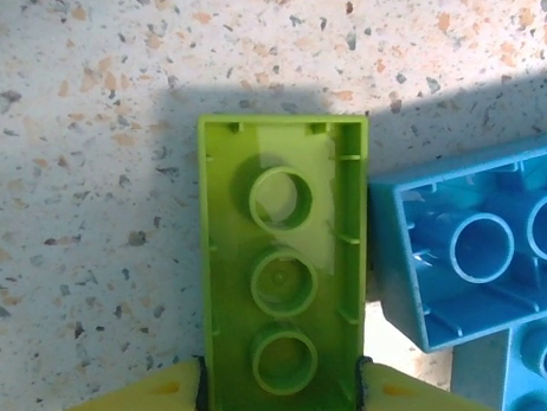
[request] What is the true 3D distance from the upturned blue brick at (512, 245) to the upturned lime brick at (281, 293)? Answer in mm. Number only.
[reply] 44
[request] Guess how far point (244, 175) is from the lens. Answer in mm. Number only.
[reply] 89
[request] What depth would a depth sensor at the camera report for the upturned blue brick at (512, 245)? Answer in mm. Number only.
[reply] 84
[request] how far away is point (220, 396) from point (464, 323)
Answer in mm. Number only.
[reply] 50
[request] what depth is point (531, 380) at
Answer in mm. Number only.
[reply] 91
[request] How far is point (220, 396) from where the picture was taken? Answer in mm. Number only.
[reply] 93
